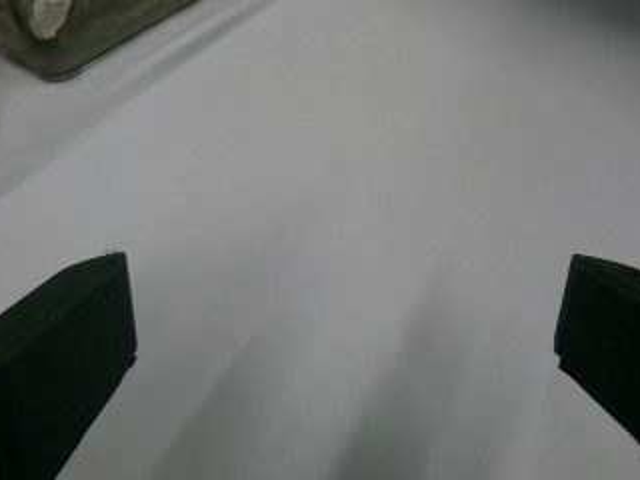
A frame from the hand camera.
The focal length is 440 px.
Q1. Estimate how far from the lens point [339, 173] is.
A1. 18.3 centimetres

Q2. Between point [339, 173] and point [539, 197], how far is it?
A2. 8.8 centimetres

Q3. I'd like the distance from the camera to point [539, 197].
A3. 19.0 centimetres

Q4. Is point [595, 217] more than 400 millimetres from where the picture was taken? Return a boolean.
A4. False

